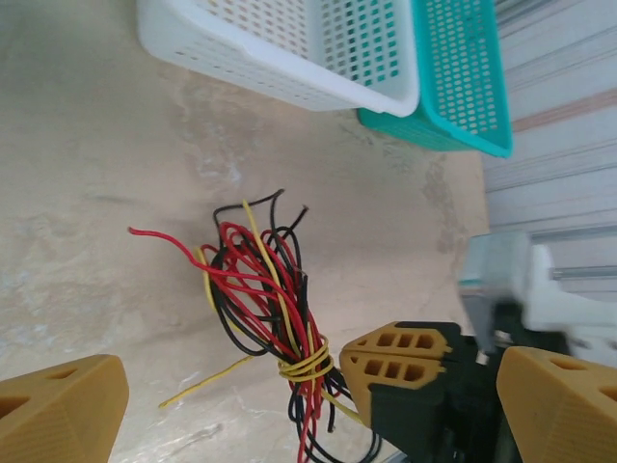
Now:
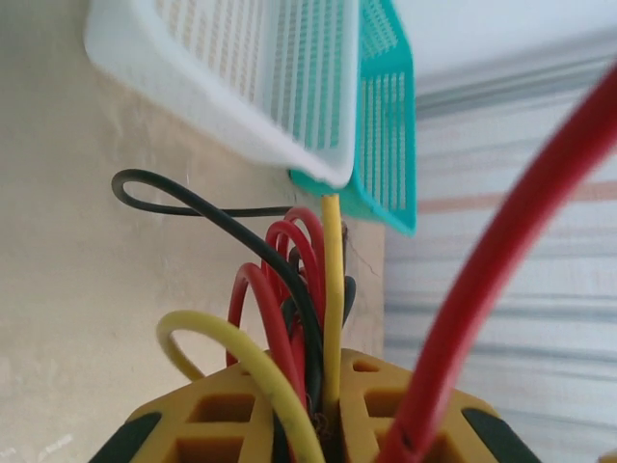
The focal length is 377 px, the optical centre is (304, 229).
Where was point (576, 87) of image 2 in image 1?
out of view
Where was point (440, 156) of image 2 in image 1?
[538, 60]
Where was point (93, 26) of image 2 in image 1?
[142, 21]
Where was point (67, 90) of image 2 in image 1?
[136, 85]
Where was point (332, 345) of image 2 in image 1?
moved
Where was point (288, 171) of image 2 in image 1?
[358, 116]
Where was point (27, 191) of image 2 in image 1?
[124, 178]
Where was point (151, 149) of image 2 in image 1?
[217, 121]
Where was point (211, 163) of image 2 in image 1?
[276, 123]
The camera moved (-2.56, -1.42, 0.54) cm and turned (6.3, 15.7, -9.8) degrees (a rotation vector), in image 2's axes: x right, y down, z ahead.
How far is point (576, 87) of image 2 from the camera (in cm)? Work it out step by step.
Same point in image 1: out of view, so can't triangulate
Depth by eye ≈ 74.1 cm
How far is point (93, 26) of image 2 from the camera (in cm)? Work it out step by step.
Same point in image 1: (142, 21)
Lens distortion: small
Without the rotation = (142, 21) rotated by (-6.3, -15.7, 9.8) degrees = (57, 9)
Disparity in x = 57 - 93 = -36 px
Pixels from centre = 57 - 304 = -247 px
Depth = (focal length * move right - pixels from centre * move ahead) / disparity = (377 * (-2.56) - (-247) * 0.54) / (-36) = (-965.12 - (-133.38)) / (-36) = -831.74 / (-36) = 23.1 cm
